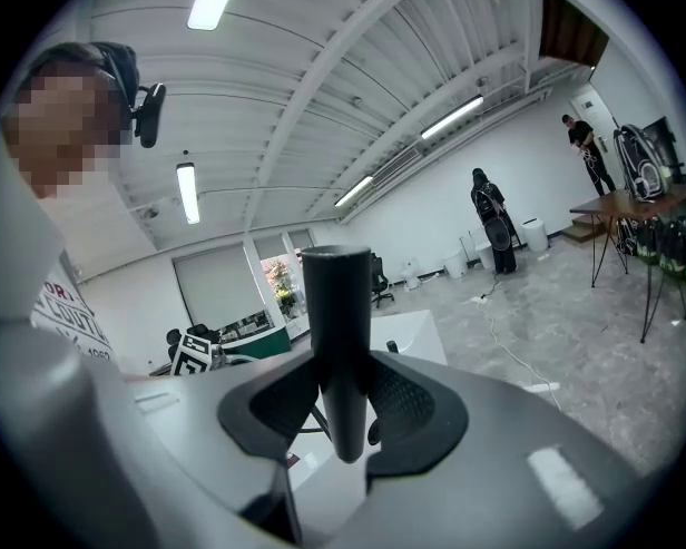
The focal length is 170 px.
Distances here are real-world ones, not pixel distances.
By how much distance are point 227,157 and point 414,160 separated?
11.207 feet

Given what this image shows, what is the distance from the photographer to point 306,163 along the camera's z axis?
241.0 centimetres

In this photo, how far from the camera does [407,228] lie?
13.214ft

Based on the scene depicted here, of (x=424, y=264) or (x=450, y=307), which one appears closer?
(x=450, y=307)

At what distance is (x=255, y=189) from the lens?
85.97 inches

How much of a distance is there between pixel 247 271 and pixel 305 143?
9.220 ft

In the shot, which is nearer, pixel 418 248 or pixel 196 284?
pixel 196 284

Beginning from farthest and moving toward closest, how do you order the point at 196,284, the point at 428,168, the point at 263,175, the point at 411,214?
the point at 411,214 → the point at 428,168 → the point at 196,284 → the point at 263,175

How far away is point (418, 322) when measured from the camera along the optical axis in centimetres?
107.2

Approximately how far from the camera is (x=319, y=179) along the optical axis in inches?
120.51

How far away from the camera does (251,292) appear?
3405 millimetres

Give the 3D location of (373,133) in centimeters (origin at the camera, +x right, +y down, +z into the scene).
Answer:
(48.9, -227.9, 217.1)

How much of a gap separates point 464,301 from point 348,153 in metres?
3.007

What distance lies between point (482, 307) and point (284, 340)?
121.70 inches

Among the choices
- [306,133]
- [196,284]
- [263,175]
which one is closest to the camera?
[306,133]

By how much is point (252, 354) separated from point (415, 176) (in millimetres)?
4975

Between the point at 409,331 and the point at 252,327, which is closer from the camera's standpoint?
the point at 409,331

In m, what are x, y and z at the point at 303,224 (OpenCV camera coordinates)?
(-1.089, -1.375, 4.407)

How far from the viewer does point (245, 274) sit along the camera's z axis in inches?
133.71

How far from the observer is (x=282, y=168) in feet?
7.513

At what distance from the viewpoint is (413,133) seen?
2.383 m

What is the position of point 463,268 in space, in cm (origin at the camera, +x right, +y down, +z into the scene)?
(242.8, -9.7, 292.4)

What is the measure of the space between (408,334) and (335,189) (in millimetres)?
3165
